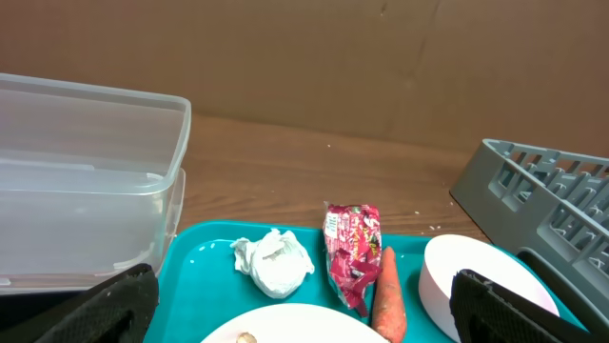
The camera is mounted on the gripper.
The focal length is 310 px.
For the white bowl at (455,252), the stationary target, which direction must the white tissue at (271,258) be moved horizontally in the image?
right
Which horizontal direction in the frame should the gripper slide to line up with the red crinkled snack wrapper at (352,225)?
right
